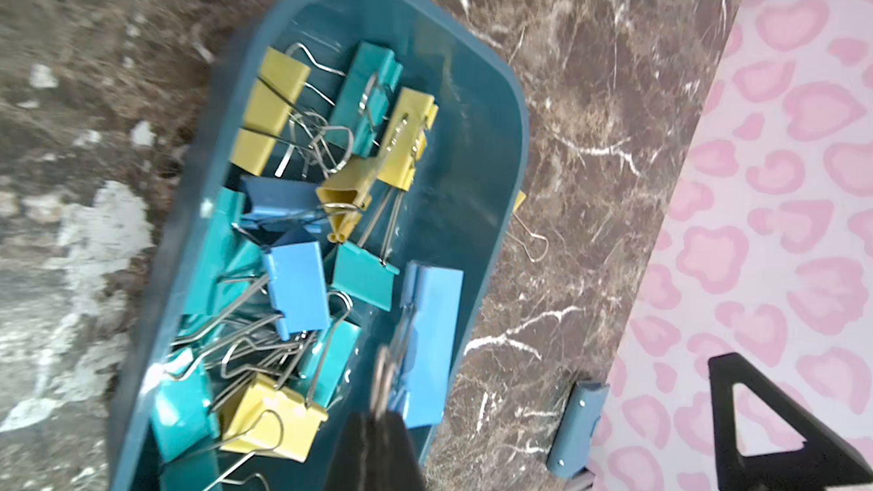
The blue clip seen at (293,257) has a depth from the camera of 211 mm.
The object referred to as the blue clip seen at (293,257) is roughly 51 mm long.
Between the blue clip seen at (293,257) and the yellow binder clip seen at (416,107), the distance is 101 mm.
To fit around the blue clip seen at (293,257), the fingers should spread 28 mm.
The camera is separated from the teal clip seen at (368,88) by 220 mm.
